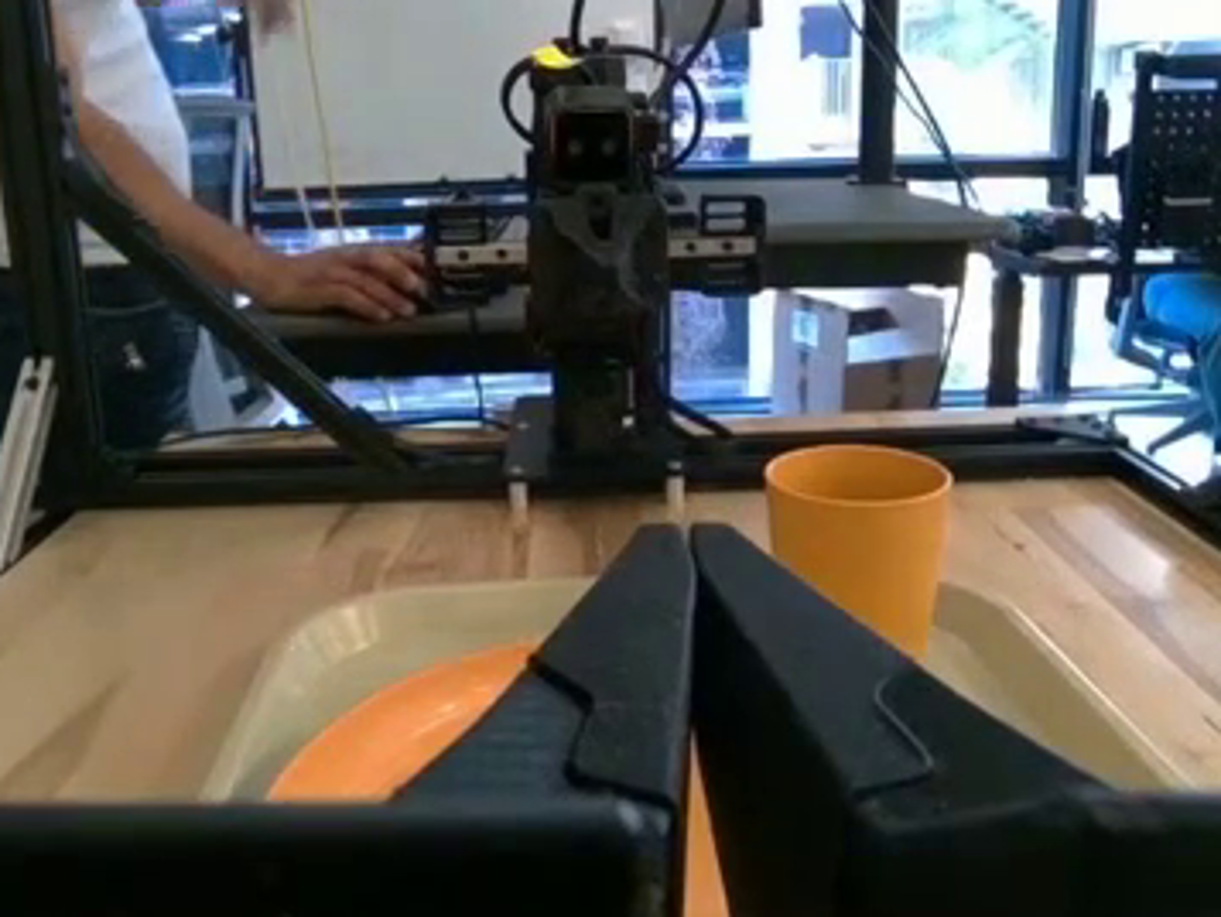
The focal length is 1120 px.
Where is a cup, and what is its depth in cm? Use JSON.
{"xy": [832, 542], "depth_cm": 44.4}
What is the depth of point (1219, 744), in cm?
46.3
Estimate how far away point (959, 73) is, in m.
3.557
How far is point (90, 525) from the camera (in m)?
0.756
